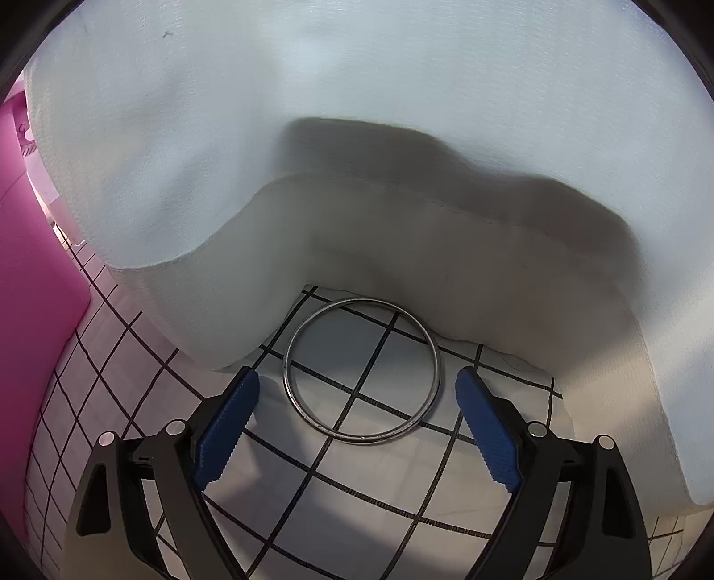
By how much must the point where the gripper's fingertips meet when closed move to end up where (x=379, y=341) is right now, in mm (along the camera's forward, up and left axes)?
(2, 18, -8)

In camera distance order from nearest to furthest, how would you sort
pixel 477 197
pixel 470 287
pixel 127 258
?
1. pixel 127 258
2. pixel 477 197
3. pixel 470 287

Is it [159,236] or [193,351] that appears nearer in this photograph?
[159,236]

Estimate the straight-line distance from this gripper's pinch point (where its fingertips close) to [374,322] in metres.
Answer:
0.028

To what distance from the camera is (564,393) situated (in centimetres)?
10.9

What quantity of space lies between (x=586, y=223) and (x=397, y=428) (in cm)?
11.1

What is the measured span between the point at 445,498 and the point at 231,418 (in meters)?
0.089

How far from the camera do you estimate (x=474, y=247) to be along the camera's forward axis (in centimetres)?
10.2

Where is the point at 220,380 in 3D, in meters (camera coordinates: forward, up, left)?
(0.117, -0.037, 0.067)

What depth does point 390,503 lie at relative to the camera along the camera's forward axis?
0.088 metres

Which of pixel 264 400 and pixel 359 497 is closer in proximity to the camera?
pixel 359 497

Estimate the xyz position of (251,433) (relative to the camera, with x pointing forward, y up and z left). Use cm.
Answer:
(10.4, -5.7, 4.7)

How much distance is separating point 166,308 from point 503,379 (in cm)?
15.0

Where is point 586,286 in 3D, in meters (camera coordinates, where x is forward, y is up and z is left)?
(0.086, 0.007, -0.096)

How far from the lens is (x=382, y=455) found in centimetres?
10.0

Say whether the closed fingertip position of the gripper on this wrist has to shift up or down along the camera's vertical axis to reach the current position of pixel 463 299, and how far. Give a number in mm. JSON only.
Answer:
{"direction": "up", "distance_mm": 38}

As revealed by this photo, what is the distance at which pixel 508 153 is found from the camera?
6.9cm

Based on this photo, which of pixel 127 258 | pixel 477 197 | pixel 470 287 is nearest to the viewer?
pixel 127 258

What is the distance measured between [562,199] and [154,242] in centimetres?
13.5

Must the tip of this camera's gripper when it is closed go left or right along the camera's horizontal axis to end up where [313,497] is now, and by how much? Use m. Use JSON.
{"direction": "left", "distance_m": 0.019}

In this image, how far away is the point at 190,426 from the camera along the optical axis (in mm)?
67

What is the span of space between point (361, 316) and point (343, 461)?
71 millimetres

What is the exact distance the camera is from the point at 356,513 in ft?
0.279

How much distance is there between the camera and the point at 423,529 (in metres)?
0.080

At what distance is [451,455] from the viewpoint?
0.099 m

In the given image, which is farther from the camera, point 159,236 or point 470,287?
point 470,287
